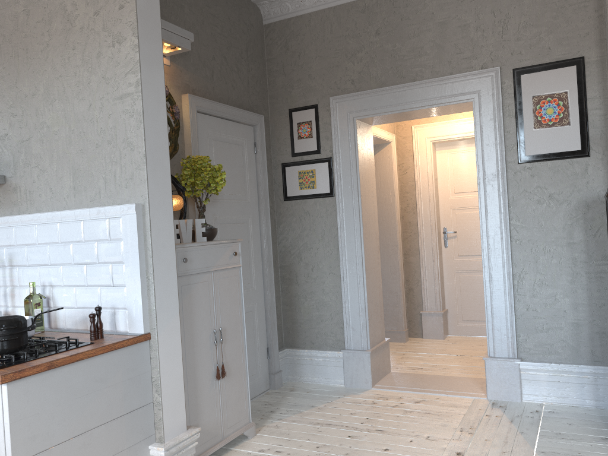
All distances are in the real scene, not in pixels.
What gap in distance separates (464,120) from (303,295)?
2.67 m

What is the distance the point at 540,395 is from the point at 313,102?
286 cm

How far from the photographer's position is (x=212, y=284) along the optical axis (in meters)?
3.16

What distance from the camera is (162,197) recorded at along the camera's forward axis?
276 centimetres

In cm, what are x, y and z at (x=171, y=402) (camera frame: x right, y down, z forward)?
(-81, 91, 274)

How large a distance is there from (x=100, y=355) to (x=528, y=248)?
2.84 metres

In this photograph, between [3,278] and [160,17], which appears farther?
[3,278]

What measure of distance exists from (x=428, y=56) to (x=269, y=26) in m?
1.48

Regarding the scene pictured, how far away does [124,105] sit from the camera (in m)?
2.72

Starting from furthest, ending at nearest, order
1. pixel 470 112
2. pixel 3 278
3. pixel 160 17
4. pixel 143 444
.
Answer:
1. pixel 470 112
2. pixel 3 278
3. pixel 160 17
4. pixel 143 444

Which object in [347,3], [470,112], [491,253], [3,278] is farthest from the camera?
[470,112]

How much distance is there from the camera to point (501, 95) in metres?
3.76

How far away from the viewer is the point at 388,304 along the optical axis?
5856mm

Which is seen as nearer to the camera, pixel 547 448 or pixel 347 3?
pixel 547 448

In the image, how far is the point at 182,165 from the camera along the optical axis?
10.6 feet

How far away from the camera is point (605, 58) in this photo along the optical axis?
11.4 feet

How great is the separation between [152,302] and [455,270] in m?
4.01

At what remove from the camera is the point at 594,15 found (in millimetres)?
3507

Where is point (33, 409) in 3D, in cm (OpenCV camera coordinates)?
(-118, 73, 212)

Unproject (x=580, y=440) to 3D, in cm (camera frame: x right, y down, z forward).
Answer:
(148, 124, 307)

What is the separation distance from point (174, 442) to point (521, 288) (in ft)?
8.24

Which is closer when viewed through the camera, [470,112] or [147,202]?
[147,202]

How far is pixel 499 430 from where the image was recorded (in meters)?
3.29
